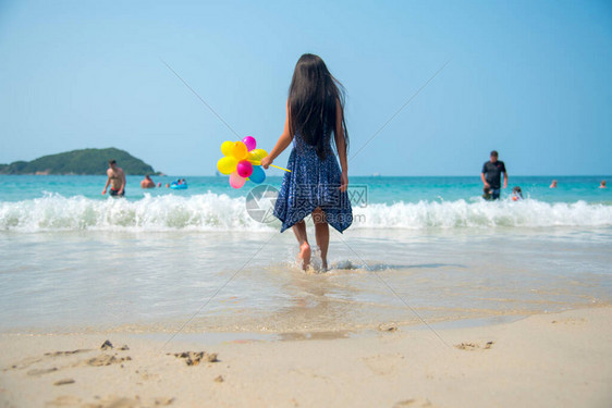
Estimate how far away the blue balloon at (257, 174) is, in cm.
428.1
